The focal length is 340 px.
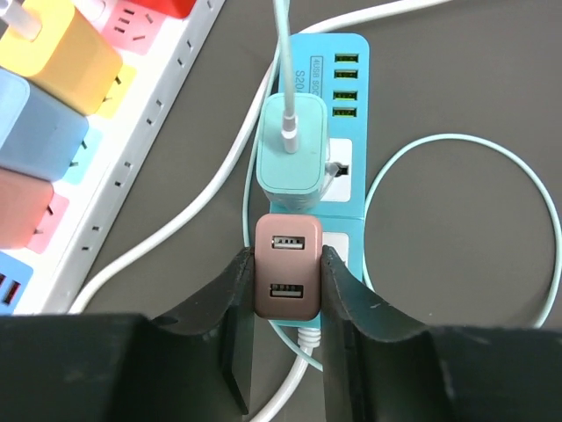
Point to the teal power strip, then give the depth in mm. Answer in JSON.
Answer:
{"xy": [346, 44], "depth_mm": 186}

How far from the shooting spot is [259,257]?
5.11 inches

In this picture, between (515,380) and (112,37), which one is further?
(112,37)

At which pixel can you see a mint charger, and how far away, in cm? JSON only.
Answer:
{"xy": [292, 171], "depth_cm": 13.7}

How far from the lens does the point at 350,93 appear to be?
0.184 metres

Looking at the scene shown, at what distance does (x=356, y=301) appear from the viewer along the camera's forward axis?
0.088 meters

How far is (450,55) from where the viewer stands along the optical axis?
0.690 ft

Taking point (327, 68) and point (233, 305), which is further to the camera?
point (327, 68)

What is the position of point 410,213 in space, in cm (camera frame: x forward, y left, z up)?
(20.0, -7.3, -0.1)

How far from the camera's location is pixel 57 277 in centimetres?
18.8

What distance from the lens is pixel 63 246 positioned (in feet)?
0.617

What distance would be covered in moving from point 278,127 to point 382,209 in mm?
92

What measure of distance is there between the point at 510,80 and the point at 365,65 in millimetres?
95

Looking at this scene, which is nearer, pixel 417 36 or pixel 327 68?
pixel 327 68

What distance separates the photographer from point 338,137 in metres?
0.179

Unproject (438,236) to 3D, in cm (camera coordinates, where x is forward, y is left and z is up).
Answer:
(19.7, -8.8, -1.5)

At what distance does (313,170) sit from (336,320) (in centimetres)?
7.0

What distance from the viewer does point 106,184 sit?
0.194m

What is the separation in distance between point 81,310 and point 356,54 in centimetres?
21.9
